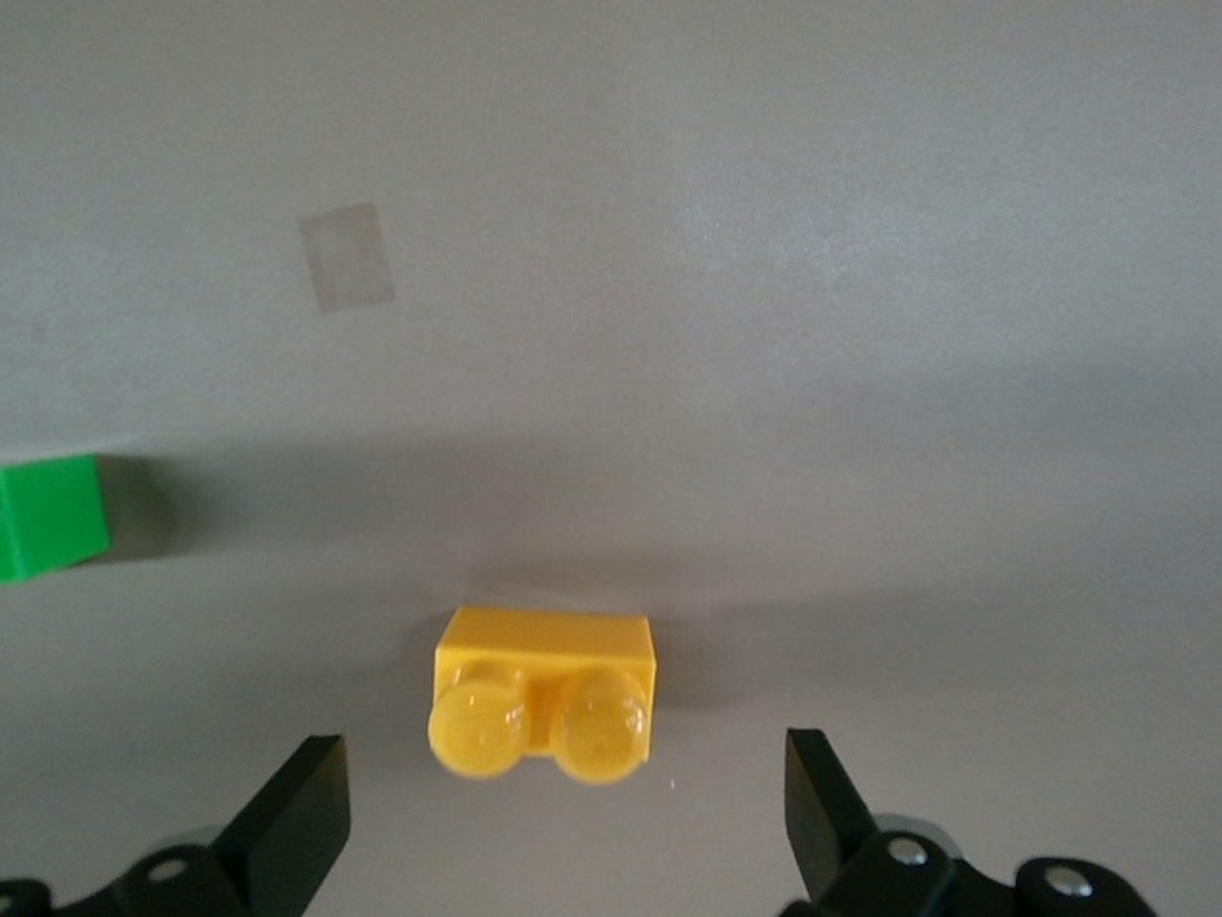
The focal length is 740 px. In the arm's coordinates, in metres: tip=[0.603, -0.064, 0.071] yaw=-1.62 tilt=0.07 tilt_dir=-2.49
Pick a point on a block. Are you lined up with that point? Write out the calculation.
Block: at (527, 682)
Where the gripper would land: (573, 667)
Gap right in the image ≈ -0.013 m
Gap up in the image ≈ -0.004 m
Image right, in the arm's axes = (cos(yaw), sin(yaw)) = (cos(-1.62), sin(-1.62)) = (-0.049, -0.999)
Image up, in the arm's axes = (-sin(yaw), cos(yaw)) = (0.999, -0.049)
Move = gap right * image right + gap up * image up = -0.013 * (-0.049, -0.999) + (-0.004) * (0.999, -0.049) = (-0.003, 0.013) m
Goal = tip + move = (0.603, -0.064) + (-0.003, 0.013) = (0.600, -0.051) m
Length of the move = sqrt((-0.003)^2 + 0.013^2) = 0.013 m
Lined up (within 0.02 m)? 0.013 < 0.02, so yes
